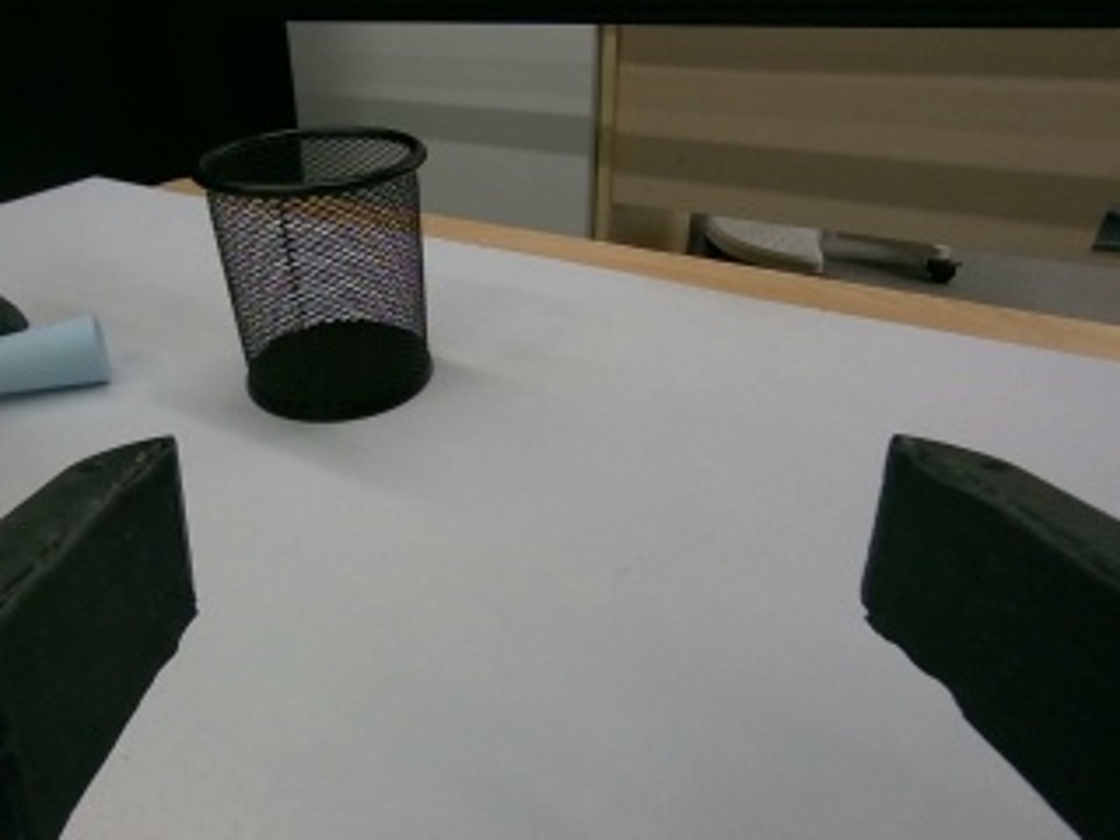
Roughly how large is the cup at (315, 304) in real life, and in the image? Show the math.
Real span ≈ 12.4 cm
Opposite edges: (310, 131), (319, 418)
Span in pixels = √((319 − 310)² + (418 − 131)²) = 287 px
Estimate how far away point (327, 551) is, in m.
0.25
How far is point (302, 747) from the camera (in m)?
0.19
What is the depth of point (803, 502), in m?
0.26
